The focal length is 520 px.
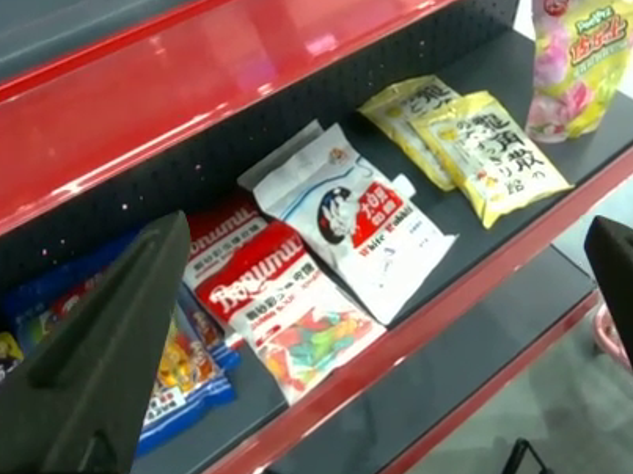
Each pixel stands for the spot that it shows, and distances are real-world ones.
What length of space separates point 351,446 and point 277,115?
1.838 feet

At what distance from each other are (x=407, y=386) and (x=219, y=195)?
0.49 meters

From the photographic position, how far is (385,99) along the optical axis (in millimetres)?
729

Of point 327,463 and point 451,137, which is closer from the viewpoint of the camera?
point 451,137

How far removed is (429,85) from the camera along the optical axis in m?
0.74

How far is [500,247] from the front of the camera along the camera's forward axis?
0.60 m

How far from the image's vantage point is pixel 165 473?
19.19 inches

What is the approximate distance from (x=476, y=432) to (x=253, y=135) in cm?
69.1

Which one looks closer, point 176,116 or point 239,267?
point 176,116

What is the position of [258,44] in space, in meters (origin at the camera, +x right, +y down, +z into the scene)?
(-0.021, -0.072, 0.198)

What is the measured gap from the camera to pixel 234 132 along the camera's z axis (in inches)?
25.87

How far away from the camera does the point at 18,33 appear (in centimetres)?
17.9

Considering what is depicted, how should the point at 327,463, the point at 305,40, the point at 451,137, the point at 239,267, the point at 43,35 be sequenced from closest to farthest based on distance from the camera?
the point at 43,35 < the point at 305,40 < the point at 239,267 < the point at 451,137 < the point at 327,463

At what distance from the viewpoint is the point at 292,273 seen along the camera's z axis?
55.2 centimetres

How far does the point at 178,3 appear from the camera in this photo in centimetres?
18.6

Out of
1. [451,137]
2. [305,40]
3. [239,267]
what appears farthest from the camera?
[451,137]

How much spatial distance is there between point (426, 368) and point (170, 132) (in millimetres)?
821

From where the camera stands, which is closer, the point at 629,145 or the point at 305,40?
the point at 305,40

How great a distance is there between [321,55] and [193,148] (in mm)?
452

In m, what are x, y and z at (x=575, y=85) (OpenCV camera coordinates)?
(0.323, -0.188, 0.621)

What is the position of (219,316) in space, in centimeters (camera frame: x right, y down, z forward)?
(-10.0, 8.4, 54.3)

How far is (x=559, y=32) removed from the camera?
577 millimetres

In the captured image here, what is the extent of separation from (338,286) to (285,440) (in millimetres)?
172
